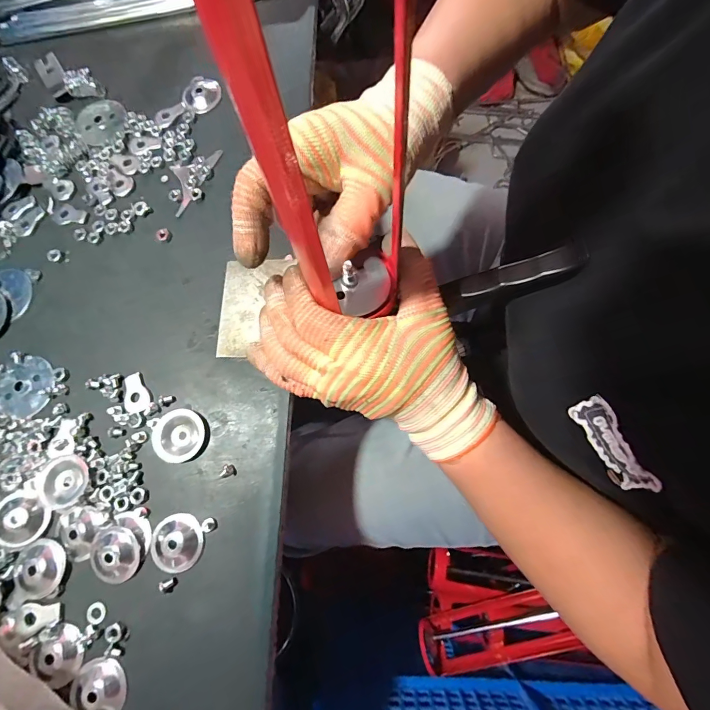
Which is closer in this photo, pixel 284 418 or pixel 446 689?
pixel 284 418

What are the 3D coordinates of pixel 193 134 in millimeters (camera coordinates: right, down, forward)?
(-136, -186, 323)

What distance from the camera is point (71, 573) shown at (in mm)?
247

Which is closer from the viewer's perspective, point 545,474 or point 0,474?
point 545,474

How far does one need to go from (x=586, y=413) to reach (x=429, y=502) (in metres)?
0.219

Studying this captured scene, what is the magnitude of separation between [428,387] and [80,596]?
25.6cm

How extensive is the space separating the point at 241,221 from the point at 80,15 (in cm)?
35.8

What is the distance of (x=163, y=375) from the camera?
0.275 metres

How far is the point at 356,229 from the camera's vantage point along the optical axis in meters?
0.213

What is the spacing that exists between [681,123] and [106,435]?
14.04 inches

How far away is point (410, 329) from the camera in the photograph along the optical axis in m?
0.218

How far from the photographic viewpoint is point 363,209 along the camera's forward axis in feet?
0.692

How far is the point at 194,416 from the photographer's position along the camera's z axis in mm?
265

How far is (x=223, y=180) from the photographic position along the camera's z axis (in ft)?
1.022

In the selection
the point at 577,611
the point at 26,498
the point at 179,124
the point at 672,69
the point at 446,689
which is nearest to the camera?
the point at 672,69

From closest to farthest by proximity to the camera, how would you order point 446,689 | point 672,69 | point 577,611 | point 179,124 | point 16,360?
1. point 672,69
2. point 577,611
3. point 16,360
4. point 179,124
5. point 446,689

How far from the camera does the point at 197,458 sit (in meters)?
0.258

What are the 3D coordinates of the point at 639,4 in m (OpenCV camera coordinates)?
(0.130, -0.160, 0.175)

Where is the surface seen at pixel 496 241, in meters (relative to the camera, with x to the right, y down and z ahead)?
(0.168, -0.135, 0.456)

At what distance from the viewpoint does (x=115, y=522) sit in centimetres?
25.1

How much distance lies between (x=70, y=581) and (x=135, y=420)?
0.349 ft

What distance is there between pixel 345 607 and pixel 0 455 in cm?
52.2
